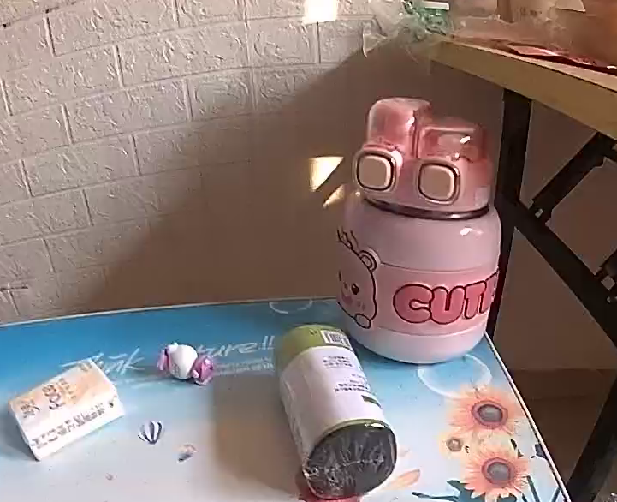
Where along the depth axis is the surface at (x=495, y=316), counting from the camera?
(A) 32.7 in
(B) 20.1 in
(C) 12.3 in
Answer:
(A) 32.7 in
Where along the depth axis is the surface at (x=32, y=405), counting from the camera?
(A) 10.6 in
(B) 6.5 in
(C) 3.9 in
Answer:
(A) 10.6 in
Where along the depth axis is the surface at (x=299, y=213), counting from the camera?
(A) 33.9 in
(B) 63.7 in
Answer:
(A) 33.9 in
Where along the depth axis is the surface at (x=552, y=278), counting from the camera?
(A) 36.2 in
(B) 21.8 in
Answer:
(A) 36.2 in
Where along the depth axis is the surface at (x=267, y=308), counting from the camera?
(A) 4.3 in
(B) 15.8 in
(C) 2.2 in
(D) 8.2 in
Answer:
(B) 15.8 in
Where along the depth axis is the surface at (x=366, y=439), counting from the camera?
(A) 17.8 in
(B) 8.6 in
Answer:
(B) 8.6 in
